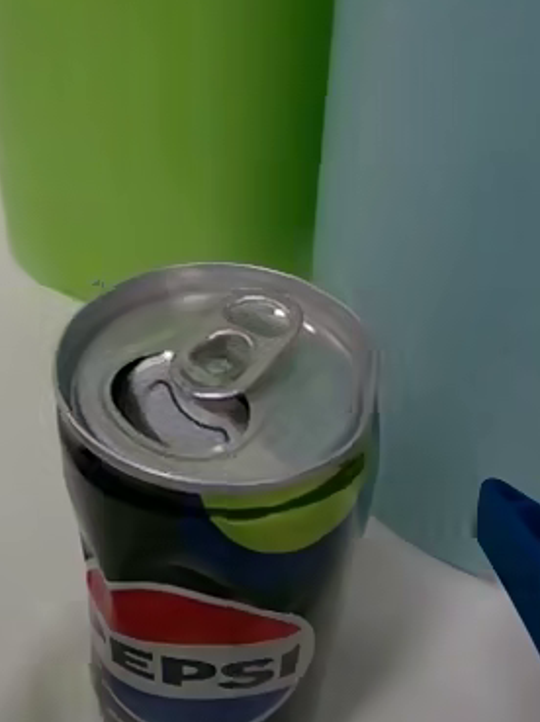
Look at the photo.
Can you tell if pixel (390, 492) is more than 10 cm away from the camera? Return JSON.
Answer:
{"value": true}
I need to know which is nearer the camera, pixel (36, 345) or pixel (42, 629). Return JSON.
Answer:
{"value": "pixel (42, 629)"}
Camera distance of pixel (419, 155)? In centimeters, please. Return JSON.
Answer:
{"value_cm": 16.3}
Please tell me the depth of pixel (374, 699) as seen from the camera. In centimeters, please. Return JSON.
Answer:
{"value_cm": 19.0}
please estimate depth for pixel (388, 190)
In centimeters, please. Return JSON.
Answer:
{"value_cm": 17.5}
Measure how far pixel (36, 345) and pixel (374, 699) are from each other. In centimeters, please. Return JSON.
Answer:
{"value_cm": 16.3}
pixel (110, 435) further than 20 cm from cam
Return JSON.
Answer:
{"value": false}
